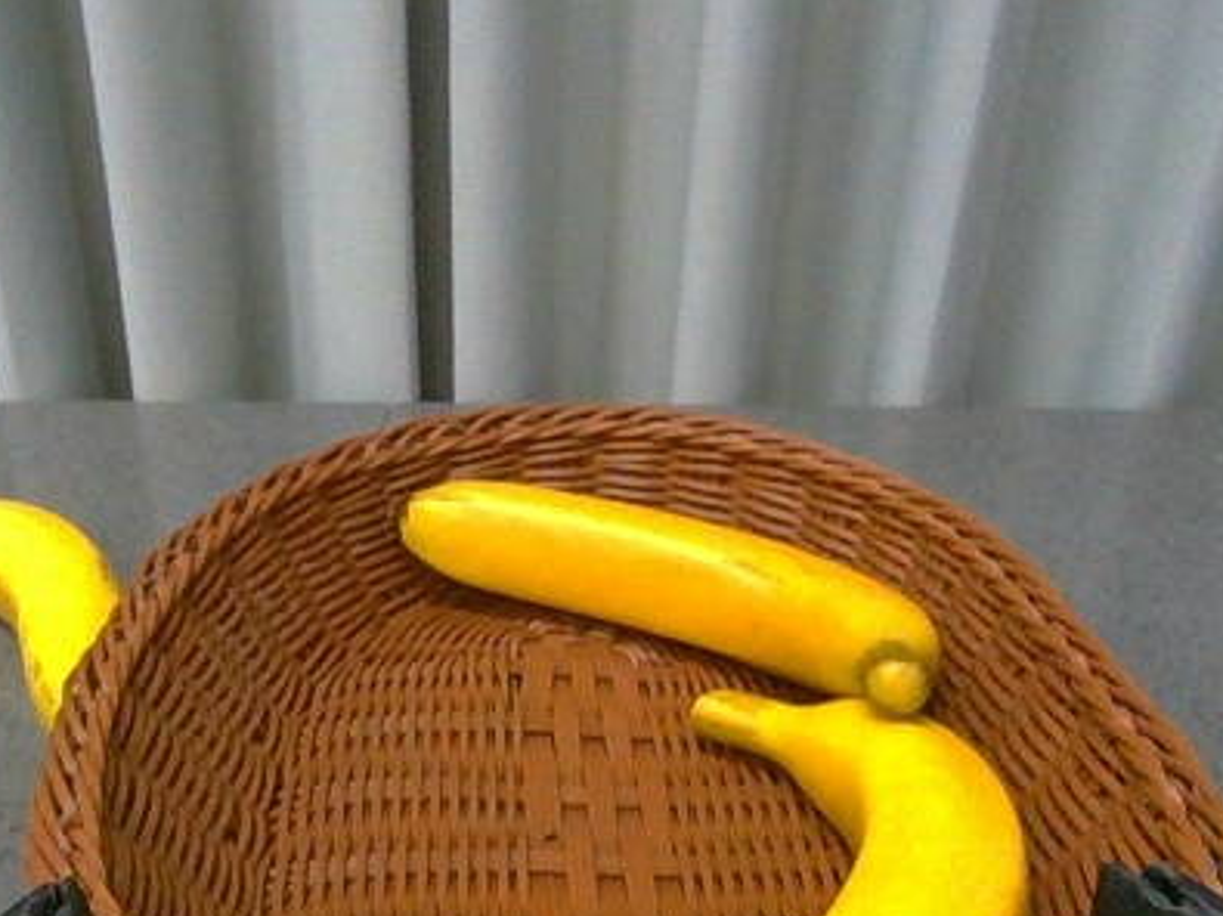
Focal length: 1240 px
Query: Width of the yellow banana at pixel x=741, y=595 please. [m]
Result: About 0.037 meters
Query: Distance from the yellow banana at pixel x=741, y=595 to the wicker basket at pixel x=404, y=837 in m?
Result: About 0.126 meters
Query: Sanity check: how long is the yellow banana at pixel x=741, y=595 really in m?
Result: About 0.173 meters
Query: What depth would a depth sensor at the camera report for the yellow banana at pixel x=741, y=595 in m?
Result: About 0.368 meters
